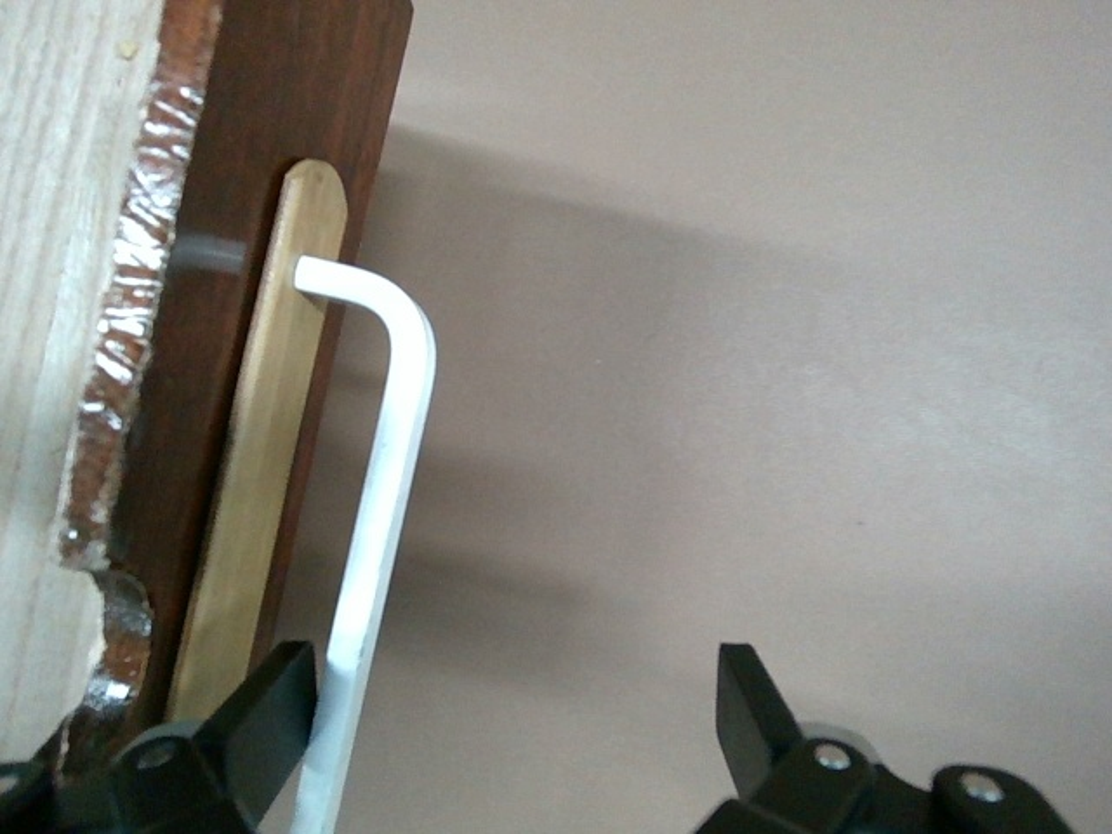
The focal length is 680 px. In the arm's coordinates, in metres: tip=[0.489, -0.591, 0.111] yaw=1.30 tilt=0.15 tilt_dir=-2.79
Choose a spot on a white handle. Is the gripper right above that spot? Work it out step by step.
White handle: at (372, 551)
Spot straight below the gripper: (562, 581)
Error right in the image: about -0.025 m
Error up in the image: about 0.035 m
Image right, in the arm's axes = (cos(yaw), sin(yaw)) = (cos(1.30), sin(1.30)) = (0.267, 0.964)
Image up, in the arm's axes = (-sin(yaw), cos(yaw)) = (-0.964, 0.267)
Move = error right * image right + error up * image up = -0.025 * (0.267, 0.964) + 0.035 * (-0.964, 0.267) = (-0.040, -0.015) m
New position = tip + move = (0.489, -0.591) + (-0.040, -0.015) = (0.449, -0.606) m
Length of the move = sqrt((-0.040)^2 + (-0.015)^2) = 0.043 m
Lined up (within 0.02 m)? 0.043 >= 0.02, so no
